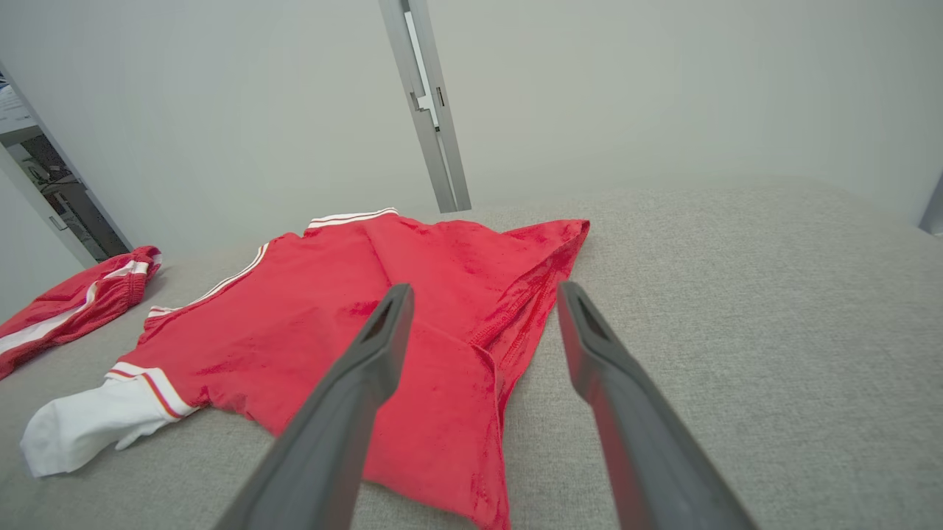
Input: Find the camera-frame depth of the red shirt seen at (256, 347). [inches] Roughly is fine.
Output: Approx. 12 in.
